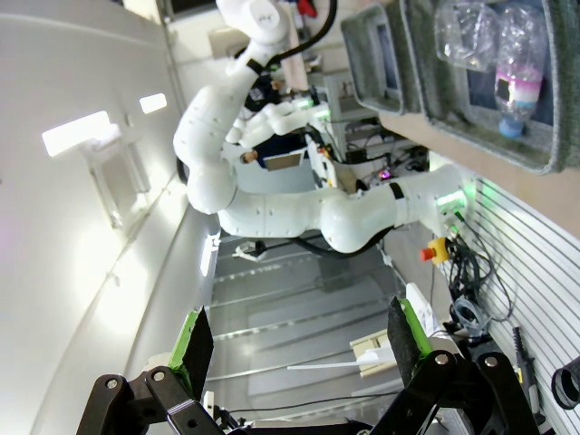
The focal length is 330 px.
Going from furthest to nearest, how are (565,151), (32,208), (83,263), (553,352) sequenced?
(83,263), (32,208), (553,352), (565,151)

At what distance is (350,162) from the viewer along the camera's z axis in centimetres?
232.6

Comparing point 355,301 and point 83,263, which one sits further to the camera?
point 355,301

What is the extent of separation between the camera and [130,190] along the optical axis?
9.203ft

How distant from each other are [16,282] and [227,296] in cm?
318.7

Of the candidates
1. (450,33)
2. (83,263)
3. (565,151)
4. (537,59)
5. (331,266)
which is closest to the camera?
(565,151)

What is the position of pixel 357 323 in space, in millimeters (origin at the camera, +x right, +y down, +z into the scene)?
(802, 1143, 3697)

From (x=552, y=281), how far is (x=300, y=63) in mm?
1929

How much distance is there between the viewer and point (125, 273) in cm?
238.2

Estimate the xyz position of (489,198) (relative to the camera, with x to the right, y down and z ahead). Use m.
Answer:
(0.470, -0.066, 0.675)

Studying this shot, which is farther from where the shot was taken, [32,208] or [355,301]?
[355,301]

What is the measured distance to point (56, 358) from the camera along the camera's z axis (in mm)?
1437

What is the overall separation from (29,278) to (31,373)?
528 millimetres

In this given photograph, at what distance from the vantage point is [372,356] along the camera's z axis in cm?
257.0

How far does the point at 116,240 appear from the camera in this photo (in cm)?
239.1

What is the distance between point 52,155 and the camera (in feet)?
5.947

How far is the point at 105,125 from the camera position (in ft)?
8.437

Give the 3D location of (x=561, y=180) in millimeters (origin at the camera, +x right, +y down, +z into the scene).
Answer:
(331, -55, 301)

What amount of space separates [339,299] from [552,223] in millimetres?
3694

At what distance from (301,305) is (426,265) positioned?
1693 mm

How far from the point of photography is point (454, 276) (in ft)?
3.012

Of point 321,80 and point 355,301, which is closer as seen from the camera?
point 321,80

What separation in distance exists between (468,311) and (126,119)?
11.077ft
